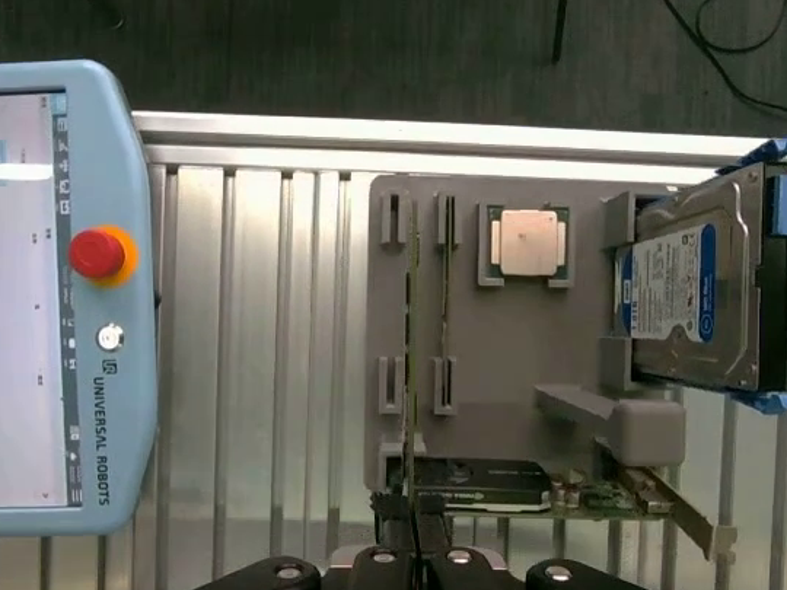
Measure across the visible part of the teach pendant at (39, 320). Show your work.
Actual size ~ 29.5 cm
Edges: (39, 61), (39, 536)
Size in pixels = 536 - 61 = 475 px
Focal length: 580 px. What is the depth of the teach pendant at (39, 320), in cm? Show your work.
Depth = focal length * actual size / size in pixels = 580 * 29.5 / 475 = 36.0 cm
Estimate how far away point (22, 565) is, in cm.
39.1
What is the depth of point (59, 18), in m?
1.20
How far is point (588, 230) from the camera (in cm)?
39.4
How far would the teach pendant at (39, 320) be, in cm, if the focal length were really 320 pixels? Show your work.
Depth = focal length * actual size / size in pixels = 320 * 29.5 / 475 = 19.9 cm
